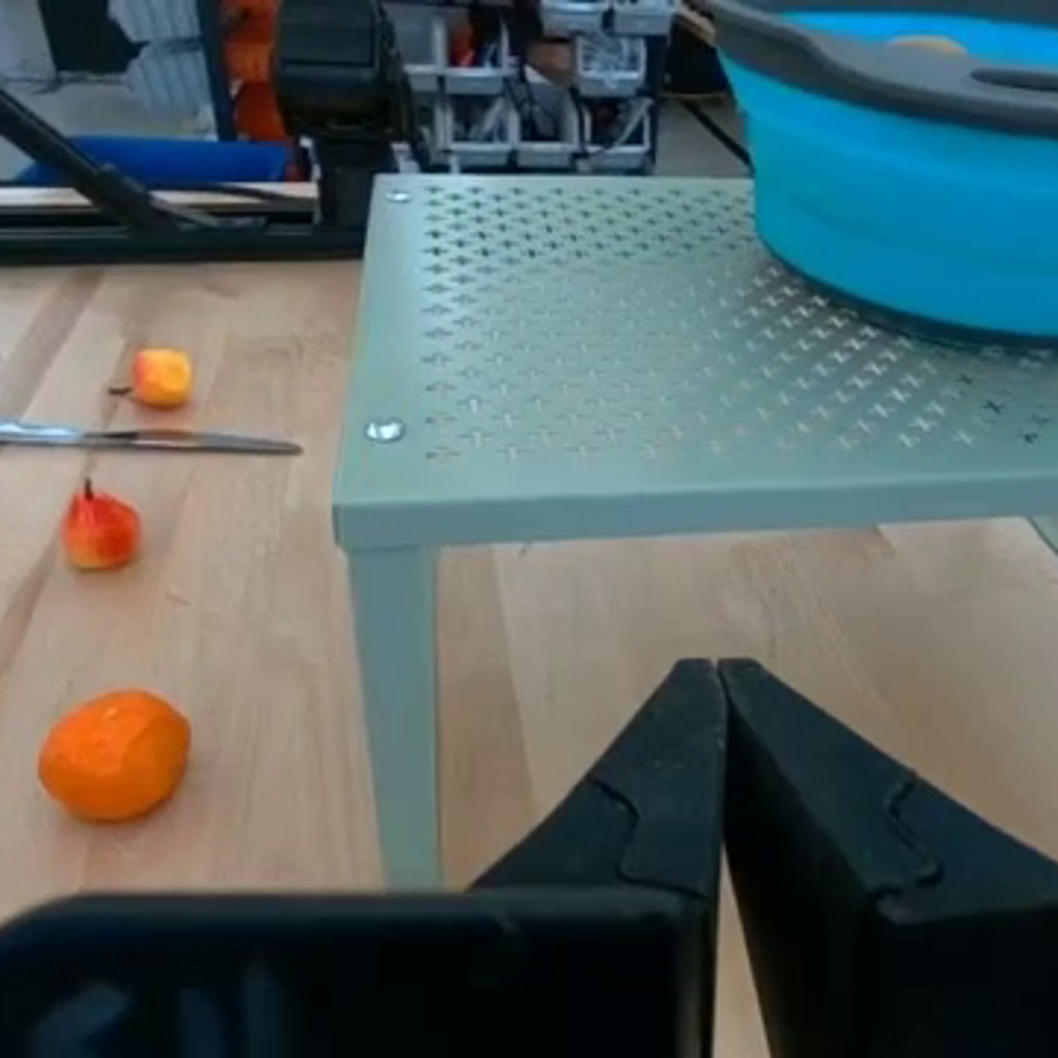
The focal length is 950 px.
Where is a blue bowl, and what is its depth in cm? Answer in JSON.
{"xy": [1015, 210], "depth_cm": 22.5}
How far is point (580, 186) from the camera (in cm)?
37.9
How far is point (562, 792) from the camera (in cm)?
32.6
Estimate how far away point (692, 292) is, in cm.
29.5
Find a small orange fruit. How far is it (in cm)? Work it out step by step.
Position in the image: (116, 753)
Edge pixels: (73, 712), (162, 801)
Apparent size = √((162 - 73)² + (801 - 712)²) = 126 px
Actual size ≈ 4.0 cm
Distance = focal length × actual size / apparent size = 950 × 4.0 / 126 = 30.2 cm
